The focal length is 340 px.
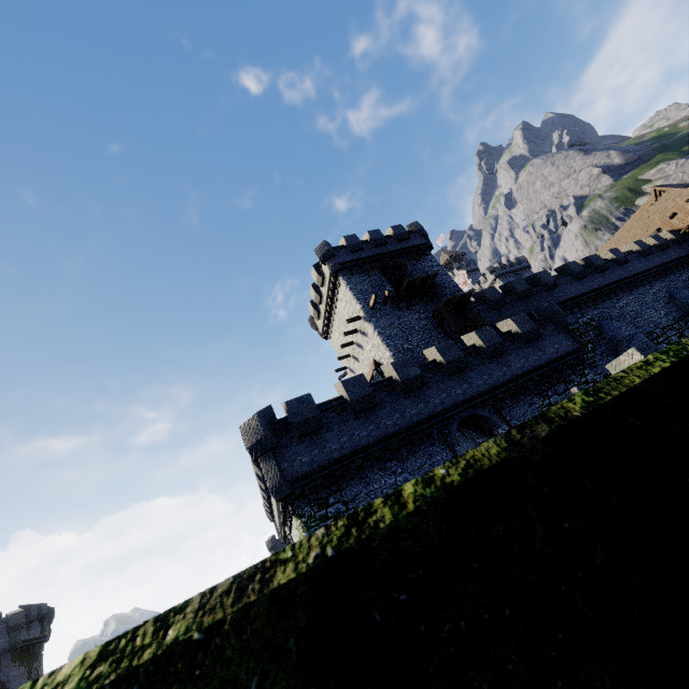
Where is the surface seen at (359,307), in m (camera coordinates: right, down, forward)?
(1.20, -3.06, 28.39)

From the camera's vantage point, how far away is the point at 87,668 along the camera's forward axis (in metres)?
0.50

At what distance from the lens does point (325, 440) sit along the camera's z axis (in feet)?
53.3

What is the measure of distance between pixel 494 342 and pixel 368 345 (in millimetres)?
10819

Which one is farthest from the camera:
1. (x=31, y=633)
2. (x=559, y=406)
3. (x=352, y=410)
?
(x=31, y=633)

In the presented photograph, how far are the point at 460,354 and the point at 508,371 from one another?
10.4 ft

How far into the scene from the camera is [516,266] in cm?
7681

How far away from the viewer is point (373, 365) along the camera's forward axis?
1087 inches

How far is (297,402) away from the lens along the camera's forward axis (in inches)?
653

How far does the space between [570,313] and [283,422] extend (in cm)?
2533

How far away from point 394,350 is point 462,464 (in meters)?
25.5

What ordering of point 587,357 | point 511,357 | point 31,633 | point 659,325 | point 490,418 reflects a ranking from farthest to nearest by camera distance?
point 31,633 → point 659,325 → point 587,357 → point 511,357 → point 490,418

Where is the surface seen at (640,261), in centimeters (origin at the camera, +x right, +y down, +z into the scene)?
(2847, -804, 3319)

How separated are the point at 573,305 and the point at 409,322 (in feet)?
46.4

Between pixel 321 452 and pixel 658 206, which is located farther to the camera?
pixel 658 206

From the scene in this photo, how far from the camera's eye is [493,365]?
20125mm

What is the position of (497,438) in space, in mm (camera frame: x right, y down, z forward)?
(364, 224, 817)

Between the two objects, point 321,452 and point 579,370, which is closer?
point 321,452

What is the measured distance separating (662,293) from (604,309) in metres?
7.71

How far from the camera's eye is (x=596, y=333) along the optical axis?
90.3 ft

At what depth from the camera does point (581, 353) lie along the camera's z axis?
21.7 metres

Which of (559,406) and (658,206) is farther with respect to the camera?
(658,206)

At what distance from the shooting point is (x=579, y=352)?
21766 mm
